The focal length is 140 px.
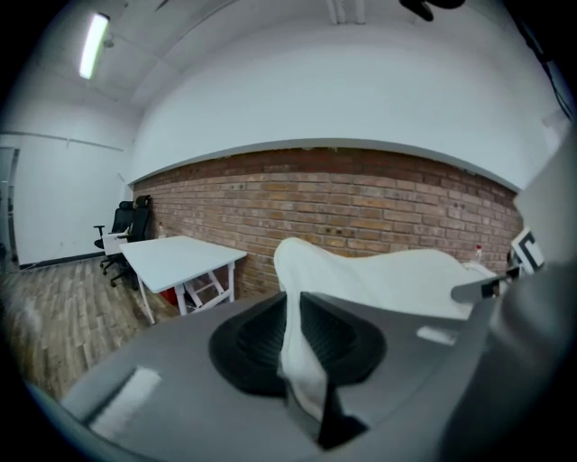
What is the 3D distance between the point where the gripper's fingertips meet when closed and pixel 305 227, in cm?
67.6

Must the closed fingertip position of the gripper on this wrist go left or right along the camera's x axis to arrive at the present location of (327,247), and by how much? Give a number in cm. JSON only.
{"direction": "right", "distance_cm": 20.5}

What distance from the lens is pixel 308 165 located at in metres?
0.748

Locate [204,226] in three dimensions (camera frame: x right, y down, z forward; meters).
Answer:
(-0.721, 0.002, 1.032)

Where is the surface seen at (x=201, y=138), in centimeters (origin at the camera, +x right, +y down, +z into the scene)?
(-68.2, -68.0, 82.9)

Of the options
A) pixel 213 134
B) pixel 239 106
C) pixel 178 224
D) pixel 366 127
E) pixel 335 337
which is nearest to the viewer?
pixel 335 337

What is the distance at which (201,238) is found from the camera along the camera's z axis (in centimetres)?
105.1

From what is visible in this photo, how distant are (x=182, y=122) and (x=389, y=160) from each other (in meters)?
1.756

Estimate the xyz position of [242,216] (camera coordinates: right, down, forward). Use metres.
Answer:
(-0.331, -0.073, 0.905)

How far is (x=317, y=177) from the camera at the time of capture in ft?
2.422

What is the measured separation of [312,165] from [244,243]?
0.667 metres

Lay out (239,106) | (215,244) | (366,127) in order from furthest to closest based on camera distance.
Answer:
(215,244) → (239,106) → (366,127)

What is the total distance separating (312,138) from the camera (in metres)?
0.597

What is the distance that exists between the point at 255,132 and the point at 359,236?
2.737 feet

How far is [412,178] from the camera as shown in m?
0.577

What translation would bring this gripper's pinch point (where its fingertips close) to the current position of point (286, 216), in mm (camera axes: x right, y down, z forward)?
(-31, -117, 699)

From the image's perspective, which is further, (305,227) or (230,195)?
(230,195)

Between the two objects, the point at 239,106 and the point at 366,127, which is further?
the point at 239,106

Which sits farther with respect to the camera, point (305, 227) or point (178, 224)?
point (178, 224)

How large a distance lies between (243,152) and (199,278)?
116.2cm

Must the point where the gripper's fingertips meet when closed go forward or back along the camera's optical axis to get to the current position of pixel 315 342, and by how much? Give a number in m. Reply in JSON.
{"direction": "back", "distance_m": 0.030}

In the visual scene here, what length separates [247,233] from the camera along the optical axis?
90.0 centimetres

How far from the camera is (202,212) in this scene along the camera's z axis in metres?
1.029

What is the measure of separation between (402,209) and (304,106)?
76.5cm

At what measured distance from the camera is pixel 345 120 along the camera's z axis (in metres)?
0.534

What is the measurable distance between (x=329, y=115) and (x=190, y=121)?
3.952ft

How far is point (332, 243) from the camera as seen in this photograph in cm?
73.8
